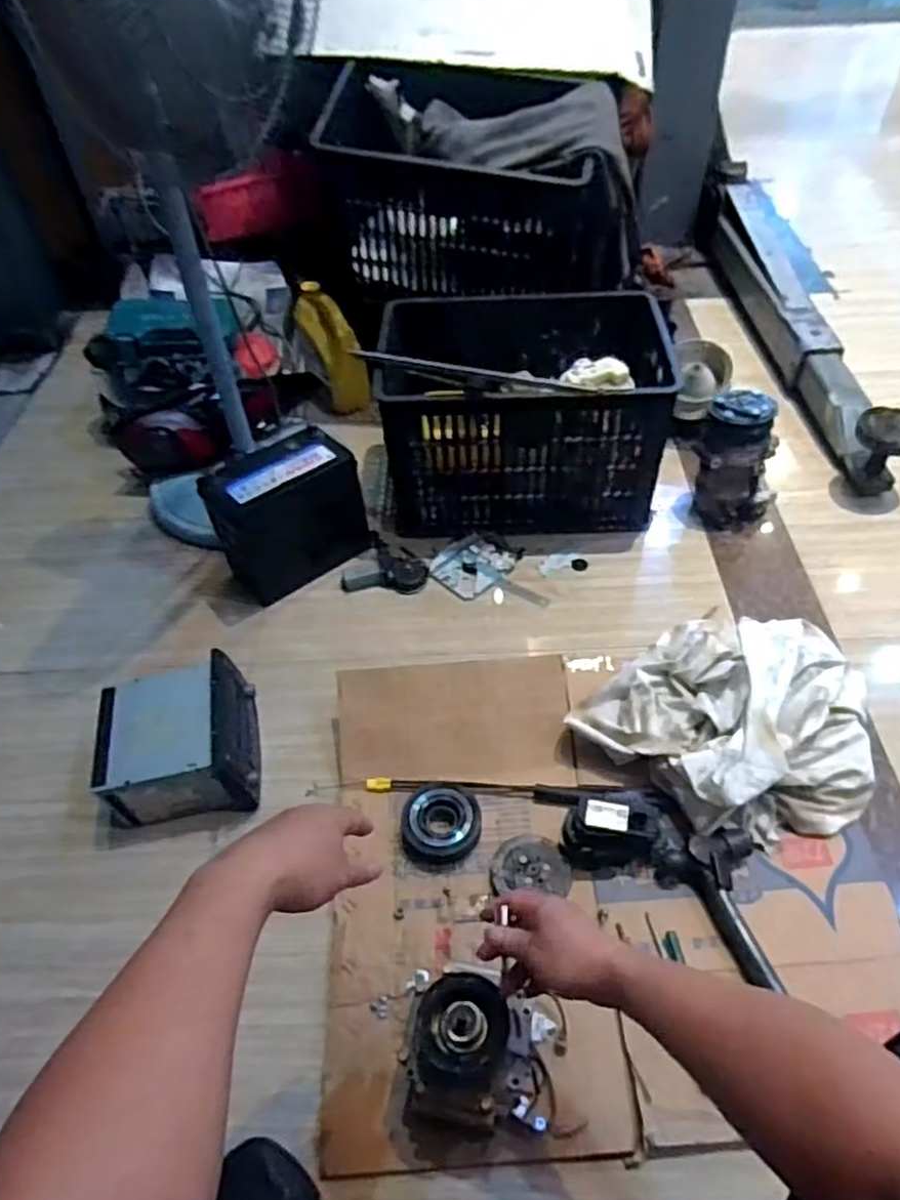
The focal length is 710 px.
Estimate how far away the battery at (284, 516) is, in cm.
121.7
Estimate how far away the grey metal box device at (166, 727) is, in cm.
97.5
